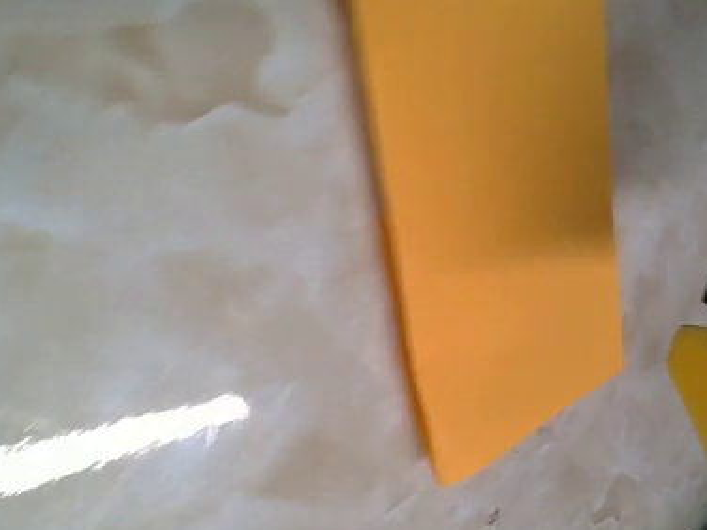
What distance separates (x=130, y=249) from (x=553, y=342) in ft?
0.576

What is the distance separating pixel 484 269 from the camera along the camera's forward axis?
24.9 centimetres

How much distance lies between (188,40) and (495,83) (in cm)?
10.4

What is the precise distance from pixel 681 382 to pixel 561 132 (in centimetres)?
10.1

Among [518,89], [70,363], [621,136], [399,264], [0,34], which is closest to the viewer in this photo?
[0,34]

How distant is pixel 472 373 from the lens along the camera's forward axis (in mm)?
255

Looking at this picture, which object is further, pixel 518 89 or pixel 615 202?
pixel 615 202

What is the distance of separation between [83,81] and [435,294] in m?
0.120

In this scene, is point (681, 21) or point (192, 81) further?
point (681, 21)

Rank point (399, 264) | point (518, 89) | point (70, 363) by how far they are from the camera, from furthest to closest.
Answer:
point (518, 89) > point (399, 264) > point (70, 363)

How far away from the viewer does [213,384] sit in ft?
0.632

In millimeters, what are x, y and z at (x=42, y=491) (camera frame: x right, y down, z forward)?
(-69, 51, 169)

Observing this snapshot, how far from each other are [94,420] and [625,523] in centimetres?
31.6

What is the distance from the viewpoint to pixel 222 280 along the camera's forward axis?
188 mm

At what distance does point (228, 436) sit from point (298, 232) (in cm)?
5.8

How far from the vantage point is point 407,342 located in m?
0.232

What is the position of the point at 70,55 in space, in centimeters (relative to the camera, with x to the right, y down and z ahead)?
(-5.5, -4.1, 15.5)

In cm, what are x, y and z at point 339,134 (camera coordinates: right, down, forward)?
(-0.3, -3.5, 20.3)

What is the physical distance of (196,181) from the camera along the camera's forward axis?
0.585ft

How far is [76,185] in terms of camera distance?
0.161 meters

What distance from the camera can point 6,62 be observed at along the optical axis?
14.8cm

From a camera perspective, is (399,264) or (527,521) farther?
(527,521)

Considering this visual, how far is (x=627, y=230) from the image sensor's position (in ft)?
1.041
